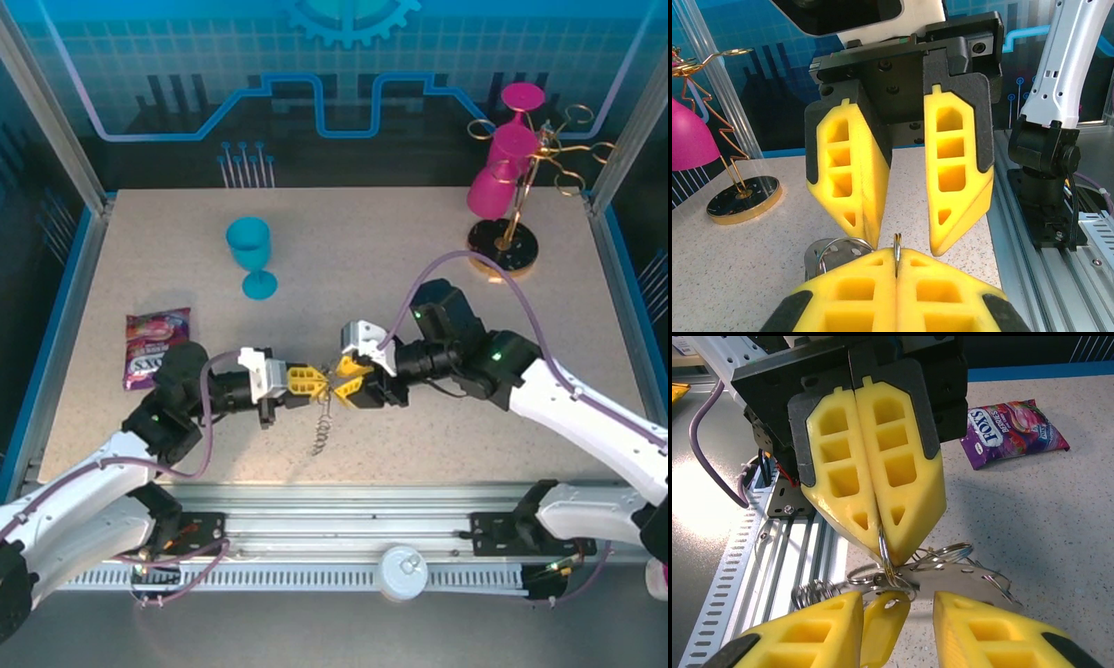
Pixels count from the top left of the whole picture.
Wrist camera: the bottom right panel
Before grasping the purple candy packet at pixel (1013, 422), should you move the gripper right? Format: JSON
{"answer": true}
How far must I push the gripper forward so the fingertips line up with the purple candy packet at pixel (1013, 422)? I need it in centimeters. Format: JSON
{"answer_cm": 40.1}
